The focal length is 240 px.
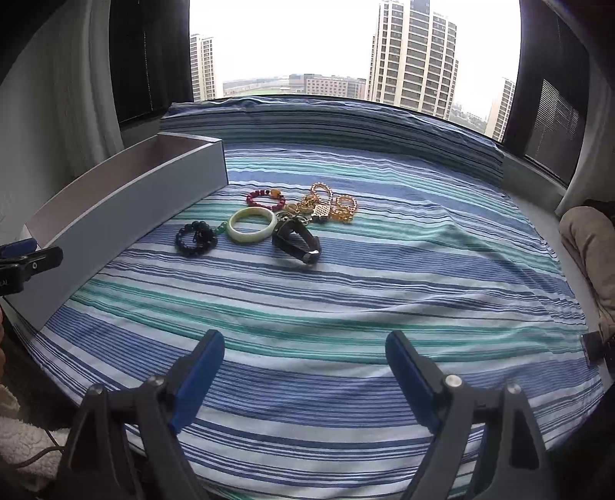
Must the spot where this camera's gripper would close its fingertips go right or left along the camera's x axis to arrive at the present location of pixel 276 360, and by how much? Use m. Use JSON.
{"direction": "left", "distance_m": 0.029}

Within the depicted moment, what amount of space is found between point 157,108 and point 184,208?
76.6 cm

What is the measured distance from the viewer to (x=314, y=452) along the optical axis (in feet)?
0.517

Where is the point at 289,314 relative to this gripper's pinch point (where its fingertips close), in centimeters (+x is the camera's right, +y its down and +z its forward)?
(-1.8, 1.8, 12.8)

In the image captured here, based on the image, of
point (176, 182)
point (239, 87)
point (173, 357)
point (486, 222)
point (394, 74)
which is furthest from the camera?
point (239, 87)

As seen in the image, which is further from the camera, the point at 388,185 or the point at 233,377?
the point at 388,185

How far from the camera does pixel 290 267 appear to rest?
0.306 metres

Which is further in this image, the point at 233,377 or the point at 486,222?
the point at 486,222

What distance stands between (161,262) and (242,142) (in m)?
0.518

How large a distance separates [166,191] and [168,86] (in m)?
0.724

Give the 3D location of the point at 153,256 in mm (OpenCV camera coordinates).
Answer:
(-236, -13, 313)

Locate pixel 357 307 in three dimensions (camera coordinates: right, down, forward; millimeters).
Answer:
(61, 49, 265)

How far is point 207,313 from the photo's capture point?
253 millimetres

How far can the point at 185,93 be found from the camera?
0.657 meters

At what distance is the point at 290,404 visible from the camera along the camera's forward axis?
0.188 metres

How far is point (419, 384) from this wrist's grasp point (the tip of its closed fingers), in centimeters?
7.1

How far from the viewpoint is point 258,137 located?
644 millimetres

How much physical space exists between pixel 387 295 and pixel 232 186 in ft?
1.199

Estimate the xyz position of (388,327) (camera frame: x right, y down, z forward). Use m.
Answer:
(0.095, 0.071, 0.248)

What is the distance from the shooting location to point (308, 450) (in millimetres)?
159

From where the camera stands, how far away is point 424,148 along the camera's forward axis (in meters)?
0.592

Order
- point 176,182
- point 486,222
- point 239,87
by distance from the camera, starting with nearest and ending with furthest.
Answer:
point 176,182 → point 486,222 → point 239,87

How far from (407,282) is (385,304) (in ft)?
0.170

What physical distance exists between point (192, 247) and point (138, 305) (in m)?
0.120

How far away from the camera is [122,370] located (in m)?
0.189

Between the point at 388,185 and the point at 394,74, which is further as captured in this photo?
the point at 394,74

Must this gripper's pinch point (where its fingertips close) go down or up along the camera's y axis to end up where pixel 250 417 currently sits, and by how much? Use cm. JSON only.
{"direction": "down", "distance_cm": 10.1}
